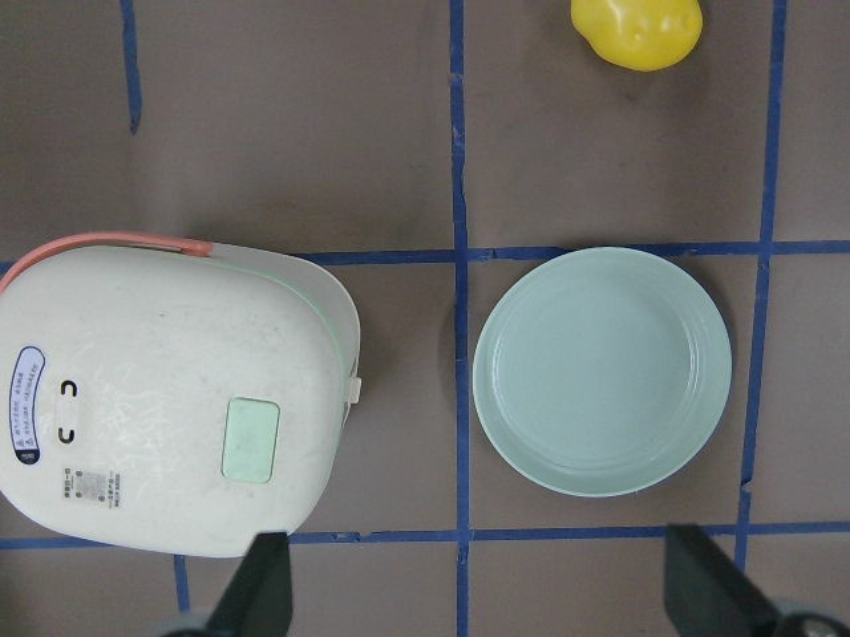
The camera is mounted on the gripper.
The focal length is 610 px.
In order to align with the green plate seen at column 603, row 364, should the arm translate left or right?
right
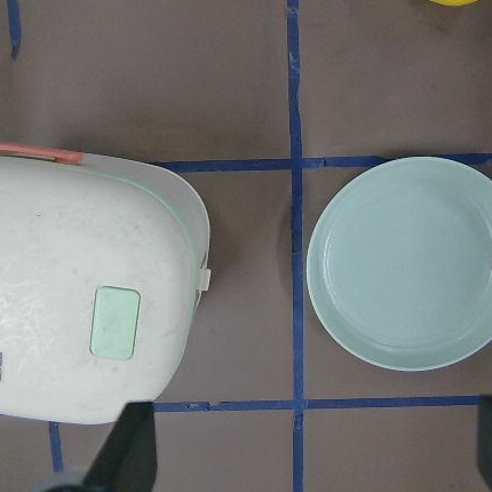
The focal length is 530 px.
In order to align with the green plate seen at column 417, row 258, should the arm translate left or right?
right
